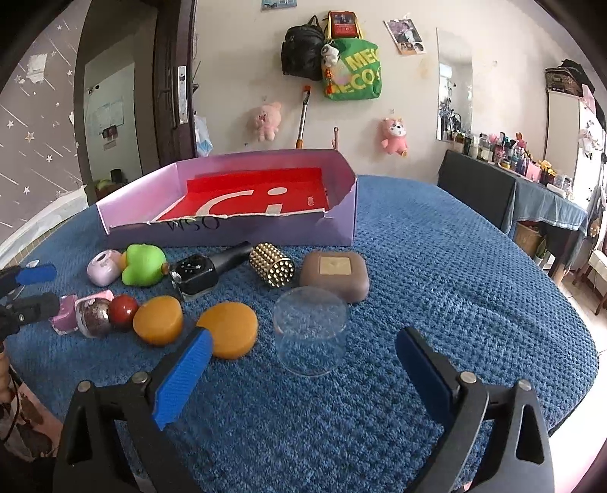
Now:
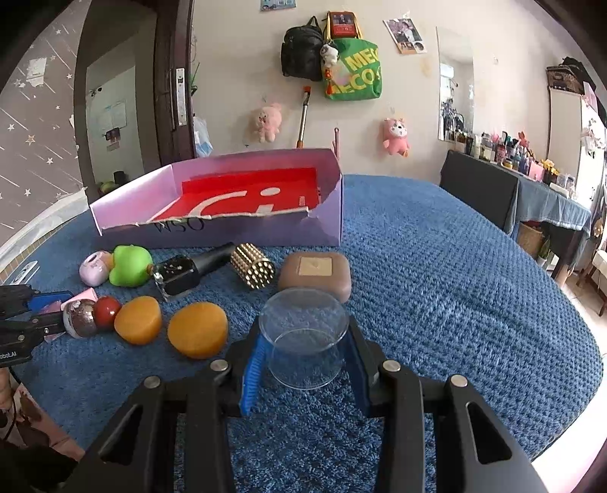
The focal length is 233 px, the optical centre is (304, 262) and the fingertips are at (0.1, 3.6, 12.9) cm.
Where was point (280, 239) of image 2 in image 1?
[294, 238]
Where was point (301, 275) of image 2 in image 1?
[322, 274]
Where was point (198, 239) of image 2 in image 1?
[208, 238]
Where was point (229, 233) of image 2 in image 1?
[243, 232]
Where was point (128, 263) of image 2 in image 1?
[142, 262]
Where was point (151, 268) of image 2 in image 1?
[166, 267]
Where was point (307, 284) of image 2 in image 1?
[328, 282]
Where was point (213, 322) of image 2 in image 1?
[244, 322]
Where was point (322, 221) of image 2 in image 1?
[337, 222]
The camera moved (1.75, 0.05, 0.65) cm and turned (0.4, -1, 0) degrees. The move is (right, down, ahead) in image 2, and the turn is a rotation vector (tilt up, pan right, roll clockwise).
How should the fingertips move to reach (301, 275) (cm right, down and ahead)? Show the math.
In image 1: (322, 274)
Lens distortion: small
Without the rotation = (322, 274) rotated by (-0.4, 1, 0) degrees = (326, 276)
Shift in x = 326 - 301 = 25 px
Pixels from centre = 326 - 304 = 22 px
Depth = (focal length * move right - pixels from centre * move ahead) / shift = (233 * 1.75 - 22 * 0.65) / 25 = (407.75 - 14.3) / 25 = 393.45 / 25 = 15.7 cm
Right of the camera = (x - centre x) * depth / focal length = (301 - 304) * 15.7 / 233 = -0.2 cm
Down from the camera = (y - centre y) * depth / focal length = (275 - 262) * 15.7 / 233 = 0.9 cm
Offset = (right, down, depth) - fingertips = (-0.2, 0.9, 15.7) - (0.1, 3.6, 12.9) = (-0.3, -2.7, 2.8) cm
Between the fingers? no
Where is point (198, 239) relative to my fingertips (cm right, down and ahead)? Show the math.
In image 1: (208, 238)
Lens distortion: too large to triangulate
Depth ≈ 21.3 cm
Right of the camera ≈ -10.4 cm
Down from the camera ≈ -2.3 cm
Offset = (right, down, depth) - fingertips = (-10.4, -2.3, 21.3) - (0.1, 3.6, 12.9) = (-10.5, -5.9, 8.4) cm
Between the fingers? no
